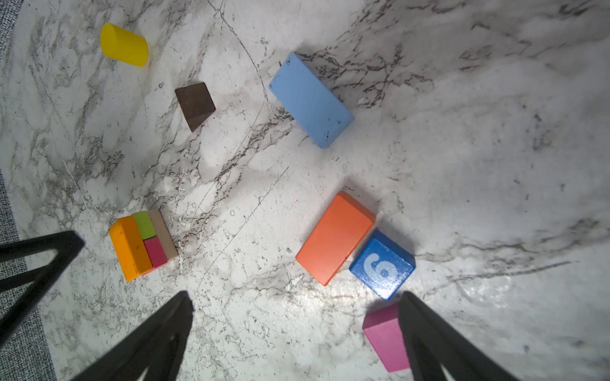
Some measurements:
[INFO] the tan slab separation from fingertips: 0.22 m
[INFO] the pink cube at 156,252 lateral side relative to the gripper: left
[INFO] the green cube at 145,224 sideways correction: left: 0.16 m
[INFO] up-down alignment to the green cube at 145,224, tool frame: down: 0.06 m
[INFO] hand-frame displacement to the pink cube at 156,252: left: 0.15 m, down: 0.08 m, forward: 0.11 m
